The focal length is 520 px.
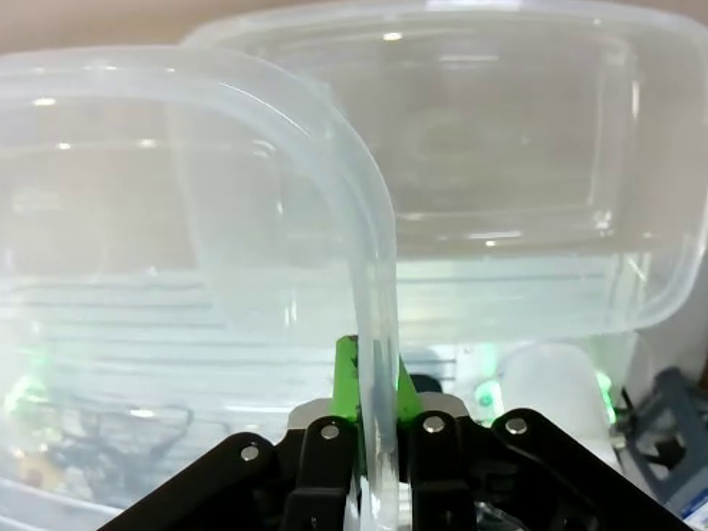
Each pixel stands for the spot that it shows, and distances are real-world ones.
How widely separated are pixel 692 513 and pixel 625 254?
147.3 cm

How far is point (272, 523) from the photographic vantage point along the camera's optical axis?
0.344 feet

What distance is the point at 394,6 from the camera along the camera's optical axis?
1.030ft

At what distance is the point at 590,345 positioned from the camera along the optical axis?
0.619m

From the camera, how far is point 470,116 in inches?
14.10

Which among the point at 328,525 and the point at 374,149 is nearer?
the point at 328,525

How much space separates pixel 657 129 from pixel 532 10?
140 millimetres

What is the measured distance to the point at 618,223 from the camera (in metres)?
0.391

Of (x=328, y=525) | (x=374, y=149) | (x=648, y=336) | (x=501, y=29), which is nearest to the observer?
(x=328, y=525)

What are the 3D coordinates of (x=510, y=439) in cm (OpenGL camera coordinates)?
(3.3, -3.7, -10.2)

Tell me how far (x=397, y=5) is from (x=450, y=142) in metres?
0.107

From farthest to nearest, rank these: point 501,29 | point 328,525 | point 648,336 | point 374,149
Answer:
point 648,336 → point 374,149 → point 501,29 → point 328,525

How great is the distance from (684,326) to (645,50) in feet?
4.852

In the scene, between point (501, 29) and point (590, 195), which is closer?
point (501, 29)

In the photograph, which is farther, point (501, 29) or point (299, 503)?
point (501, 29)

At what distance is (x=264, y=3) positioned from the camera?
0.325 meters

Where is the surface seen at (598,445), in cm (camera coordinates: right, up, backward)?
(26.0, -19.4, -49.5)

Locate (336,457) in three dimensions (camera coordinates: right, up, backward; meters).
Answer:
(-0.004, -0.039, -0.103)

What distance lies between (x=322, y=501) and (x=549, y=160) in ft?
1.122

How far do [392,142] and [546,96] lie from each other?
118 millimetres

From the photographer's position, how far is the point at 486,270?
1.366ft

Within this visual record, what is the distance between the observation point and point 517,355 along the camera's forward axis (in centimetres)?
63.5

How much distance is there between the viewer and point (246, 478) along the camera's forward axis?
98 millimetres
